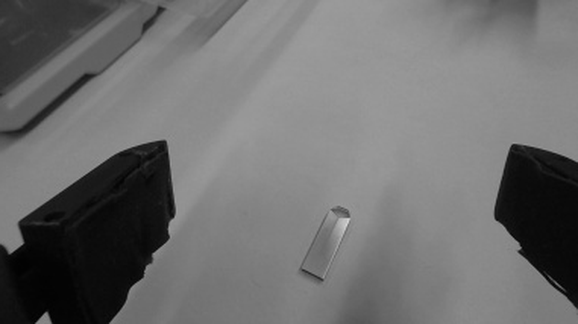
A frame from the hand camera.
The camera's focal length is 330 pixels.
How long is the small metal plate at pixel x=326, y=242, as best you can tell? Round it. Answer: Somewhere around 4 cm.
